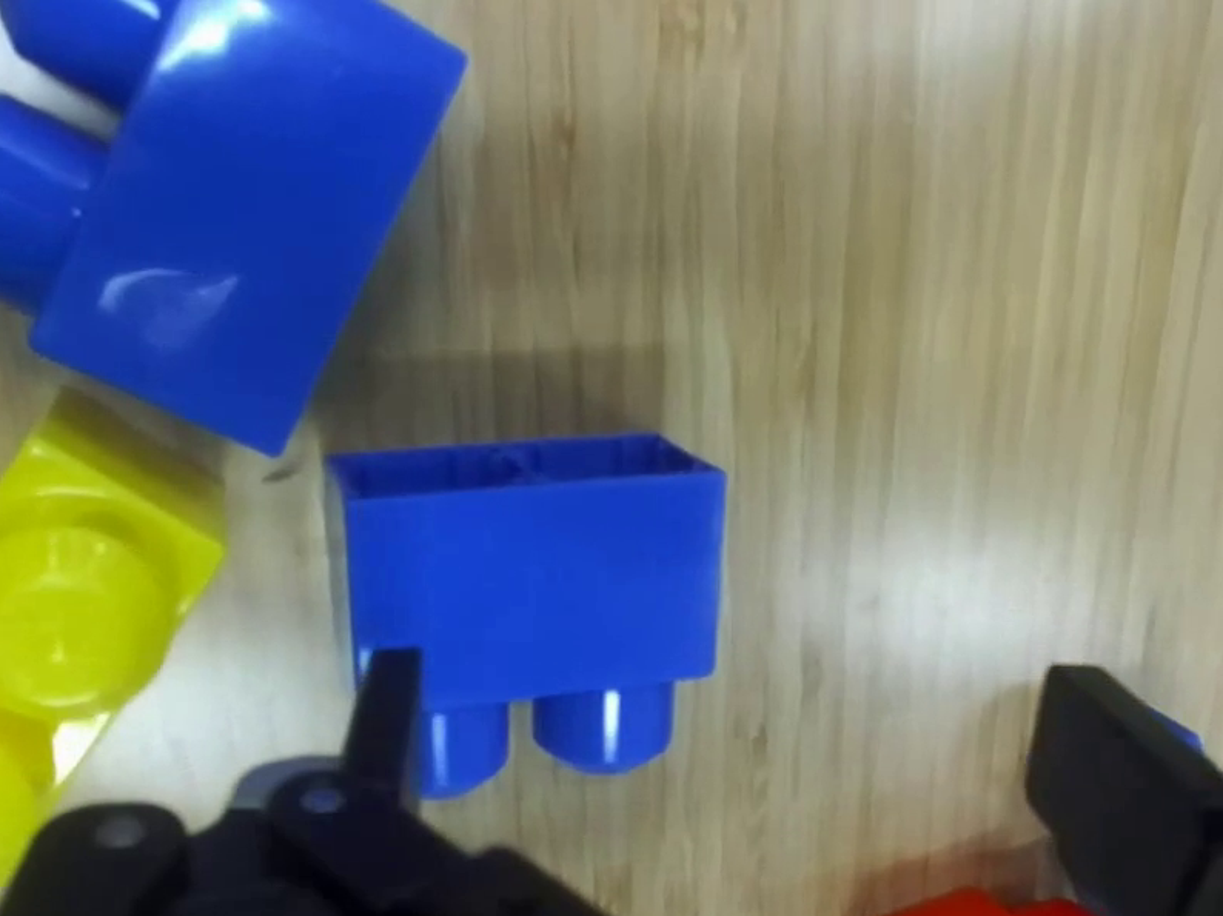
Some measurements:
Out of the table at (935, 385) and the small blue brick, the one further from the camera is the table.
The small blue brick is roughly 0.061 m across.
